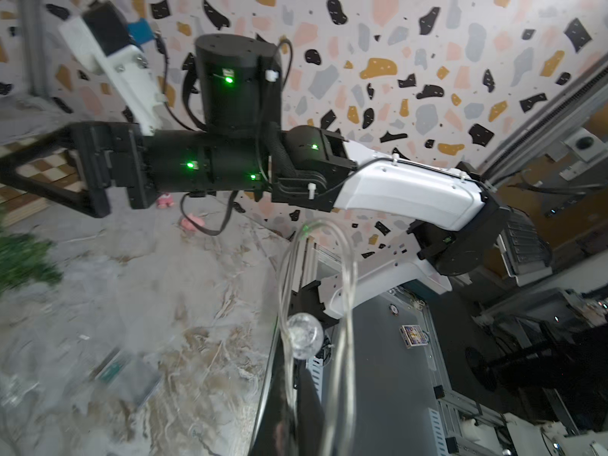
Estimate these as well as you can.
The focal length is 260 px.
Q: Please determine how far apart the surface at (x=199, y=68) and the surface at (x=53, y=325) are.
A: 41.9 centimetres.
Q: I want the one farther from the camera, the surface at (x=53, y=325) or the surface at (x=108, y=68).
A: The surface at (x=53, y=325).
Q: From where the camera stands, is the surface at (x=151, y=392) or the surface at (x=358, y=329) closer?
A: The surface at (x=151, y=392).
Q: distance from the surface at (x=108, y=68) to the surface at (x=201, y=406)?
A: 43.6 centimetres.
Q: How much distance separates the camera from the surface at (x=199, y=68)?
A: 18.6 centimetres.
Q: If I'm looking through this camera, how far away is the surface at (x=389, y=409)?
A: 60.0 centimetres.
Q: Tell me the distance between the camera and the surface at (x=201, y=406).
A: 40.0 centimetres.
